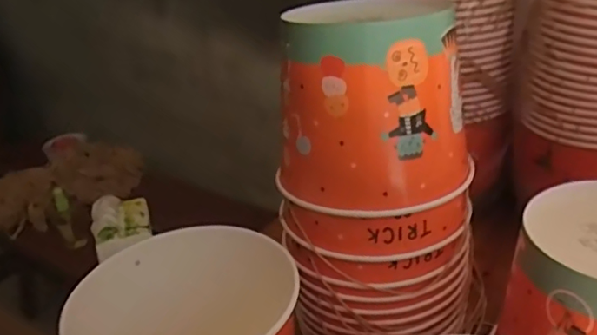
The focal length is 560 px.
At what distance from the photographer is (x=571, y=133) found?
0.53m

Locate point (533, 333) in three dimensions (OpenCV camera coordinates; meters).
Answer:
(0.160, 0.113, 0.373)

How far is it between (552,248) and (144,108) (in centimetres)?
112.4

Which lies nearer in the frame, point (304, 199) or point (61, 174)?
point (304, 199)

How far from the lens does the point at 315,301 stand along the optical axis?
0.47 meters

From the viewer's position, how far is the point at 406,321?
1.517 feet

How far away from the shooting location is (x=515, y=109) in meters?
0.59

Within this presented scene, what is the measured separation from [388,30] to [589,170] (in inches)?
11.91

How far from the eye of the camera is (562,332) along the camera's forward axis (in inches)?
13.94

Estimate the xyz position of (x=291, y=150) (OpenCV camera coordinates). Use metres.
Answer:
(-0.005, -0.013, 0.435)

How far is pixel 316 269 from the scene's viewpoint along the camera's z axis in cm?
45.4

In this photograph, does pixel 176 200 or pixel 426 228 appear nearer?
pixel 426 228

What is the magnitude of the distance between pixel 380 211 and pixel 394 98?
85mm

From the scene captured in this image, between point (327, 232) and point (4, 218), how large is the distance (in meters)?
1.01

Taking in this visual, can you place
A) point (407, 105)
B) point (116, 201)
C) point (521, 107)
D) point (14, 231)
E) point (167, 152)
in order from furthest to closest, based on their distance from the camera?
1. point (167, 152)
2. point (14, 231)
3. point (116, 201)
4. point (521, 107)
5. point (407, 105)

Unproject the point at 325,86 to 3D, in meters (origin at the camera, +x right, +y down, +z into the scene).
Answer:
(0.019, -0.057, 0.395)

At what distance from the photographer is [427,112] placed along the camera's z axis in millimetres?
396

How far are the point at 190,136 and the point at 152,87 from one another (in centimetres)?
15.1

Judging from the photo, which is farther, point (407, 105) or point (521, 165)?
point (521, 165)

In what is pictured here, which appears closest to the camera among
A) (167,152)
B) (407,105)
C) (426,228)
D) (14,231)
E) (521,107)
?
(407,105)

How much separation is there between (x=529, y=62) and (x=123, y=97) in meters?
1.01

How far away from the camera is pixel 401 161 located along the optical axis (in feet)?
1.31

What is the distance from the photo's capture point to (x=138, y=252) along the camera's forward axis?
456 mm
